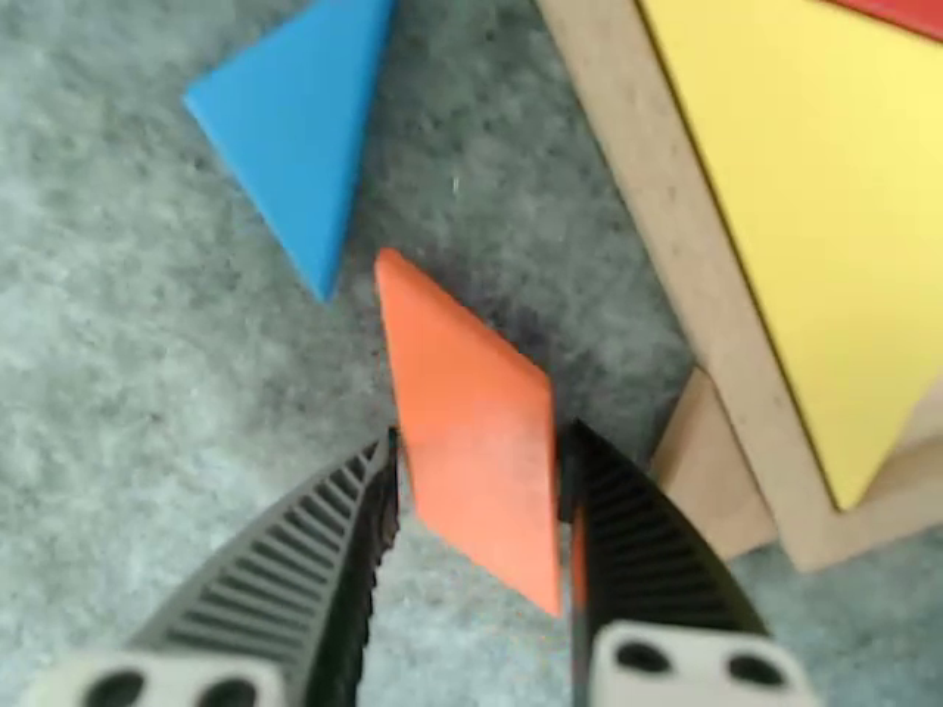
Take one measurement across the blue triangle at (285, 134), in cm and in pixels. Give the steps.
True span: about 2.2 cm
Endpoints: (192, 115), (361, 150)
Span in the image = sqrt((361 - 192)^2 + (150 - 115)^2) = 173 px
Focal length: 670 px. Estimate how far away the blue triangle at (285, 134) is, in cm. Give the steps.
Distance = focal length * true span / span in the image = 670 * 2.2 / 173 = 8.5 cm
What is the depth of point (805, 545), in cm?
11.6
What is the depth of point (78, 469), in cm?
12.1
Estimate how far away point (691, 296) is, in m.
0.098
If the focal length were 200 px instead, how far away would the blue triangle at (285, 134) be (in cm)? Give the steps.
Distance = focal length * true span / span in the image = 200 * 2.2 / 173 = 2.5 cm
